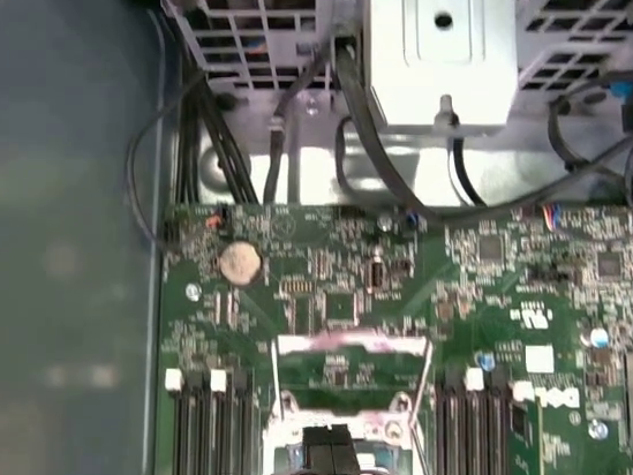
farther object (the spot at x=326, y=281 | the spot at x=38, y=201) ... the spot at x=326, y=281
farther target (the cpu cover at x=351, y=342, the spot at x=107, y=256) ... the cpu cover at x=351, y=342
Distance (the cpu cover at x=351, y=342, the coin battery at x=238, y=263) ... 6.7 cm
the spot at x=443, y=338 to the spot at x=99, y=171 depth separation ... 5.4 cm
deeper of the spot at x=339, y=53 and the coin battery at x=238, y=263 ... the coin battery at x=238, y=263
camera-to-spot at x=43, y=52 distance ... 13.4 cm
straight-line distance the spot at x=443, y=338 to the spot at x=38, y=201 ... 17.9 cm
